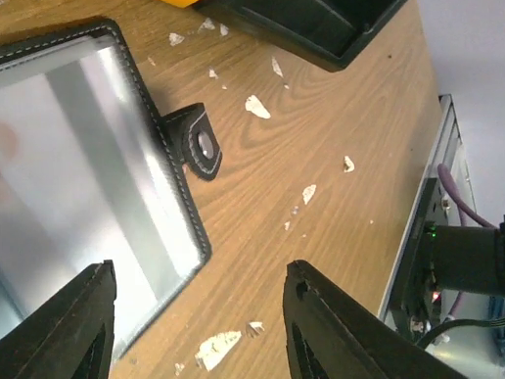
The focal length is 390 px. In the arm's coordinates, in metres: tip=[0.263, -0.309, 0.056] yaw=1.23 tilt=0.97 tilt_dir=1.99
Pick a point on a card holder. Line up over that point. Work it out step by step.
Card holder: at (31, 192)
Going straight down, the gripper lands at: (110, 270)
Error right in the picture ≈ -0.027 m
Error up in the picture ≈ 0.023 m
Picture right, in the arm's axes = (cos(yaw), sin(yaw)) = (cos(1.23), sin(1.23)) = (0.334, 0.942)
Picture up, in the arm's axes = (-sin(yaw), cos(yaw)) = (-0.942, 0.334)
Move = error right × picture right + error up × picture up = -0.027 × (0.334, 0.942) + 0.023 × (-0.942, 0.334) = (-0.031, -0.018) m
Target = tip + move = (0.263, -0.309) + (-0.031, -0.018) = (0.232, -0.327) m
Length of the move = √((-0.031)² + (-0.018)²) = 0.036 m
Lined up to begin with (within 0.02 m)? 0.036 ≥ 0.02, so no
